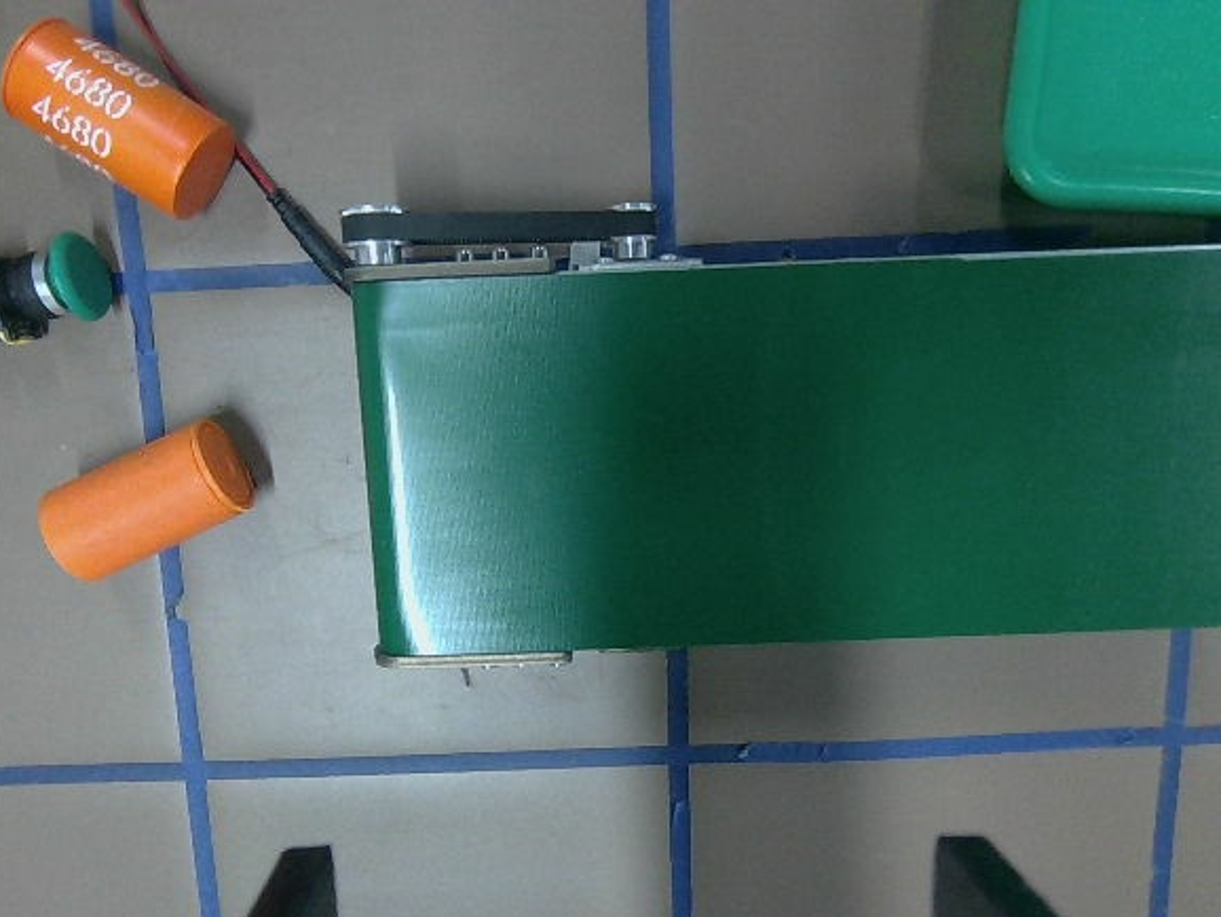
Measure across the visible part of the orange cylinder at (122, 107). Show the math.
Real size ~ 4.4 cm
Edge pixels: (87, 163), (145, 72)
Size in the image = sqrt((145 - 87)**2 + (163 - 72)**2) = 108 px
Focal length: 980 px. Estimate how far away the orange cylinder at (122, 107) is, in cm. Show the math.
Distance = focal length * real size / size in the image = 980 * 4.4 / 108 = 39.9 cm
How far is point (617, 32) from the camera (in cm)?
41.9
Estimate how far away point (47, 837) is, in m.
0.497
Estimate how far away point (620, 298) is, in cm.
37.0
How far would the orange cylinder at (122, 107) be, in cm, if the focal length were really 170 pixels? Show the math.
Distance = focal length * real size / size in the image = 170 * 4.4 / 108 = 6.9 cm
